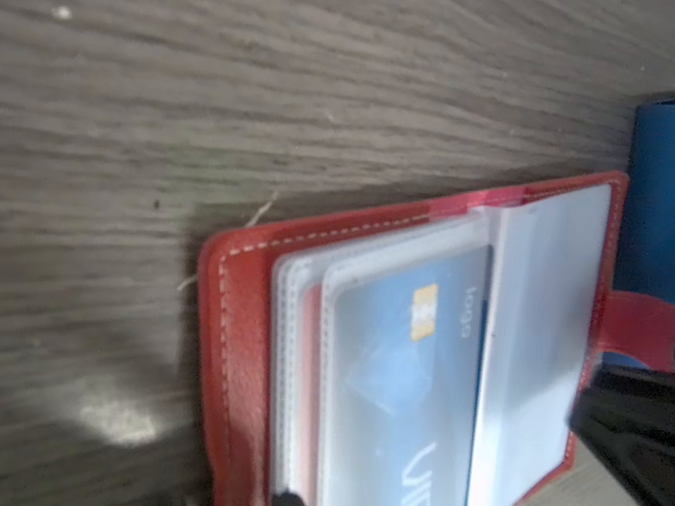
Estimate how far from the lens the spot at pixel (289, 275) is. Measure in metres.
Somewhere near 0.090m.

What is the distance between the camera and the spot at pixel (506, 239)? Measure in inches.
Approximately 5.5in.

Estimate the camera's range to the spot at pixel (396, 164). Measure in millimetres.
It's 116mm away.

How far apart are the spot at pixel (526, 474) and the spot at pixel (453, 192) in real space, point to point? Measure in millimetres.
I'd say 98mm.

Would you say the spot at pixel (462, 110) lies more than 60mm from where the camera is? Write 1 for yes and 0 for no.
1

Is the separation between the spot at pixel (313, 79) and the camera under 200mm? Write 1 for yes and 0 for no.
1

